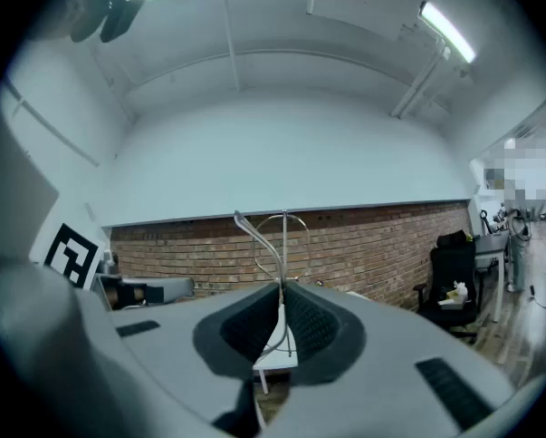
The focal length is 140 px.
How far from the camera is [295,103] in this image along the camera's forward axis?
1.254 metres

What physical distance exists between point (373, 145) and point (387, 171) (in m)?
0.332

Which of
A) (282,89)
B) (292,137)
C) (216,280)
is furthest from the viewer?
(282,89)

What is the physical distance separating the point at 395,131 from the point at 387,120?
0.717 feet

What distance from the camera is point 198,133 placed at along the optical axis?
1138 mm

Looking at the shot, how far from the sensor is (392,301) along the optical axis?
88.4 centimetres

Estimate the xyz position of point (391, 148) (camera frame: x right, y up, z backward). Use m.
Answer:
(1.343, 0.802, -1.130)

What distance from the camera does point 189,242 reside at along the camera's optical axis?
104.0 centimetres

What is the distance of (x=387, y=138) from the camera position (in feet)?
3.840

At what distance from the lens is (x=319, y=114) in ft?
3.982

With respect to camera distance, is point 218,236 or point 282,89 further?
point 282,89

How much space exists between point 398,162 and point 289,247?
4.882ft

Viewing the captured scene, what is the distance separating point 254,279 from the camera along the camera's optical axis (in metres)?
0.971

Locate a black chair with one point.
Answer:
[454, 265]

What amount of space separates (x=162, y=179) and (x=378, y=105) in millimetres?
2921

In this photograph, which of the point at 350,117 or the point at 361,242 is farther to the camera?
the point at 350,117

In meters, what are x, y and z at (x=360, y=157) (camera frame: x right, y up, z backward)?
(0.825, 0.581, -1.078)

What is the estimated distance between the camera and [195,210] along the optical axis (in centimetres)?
95.4
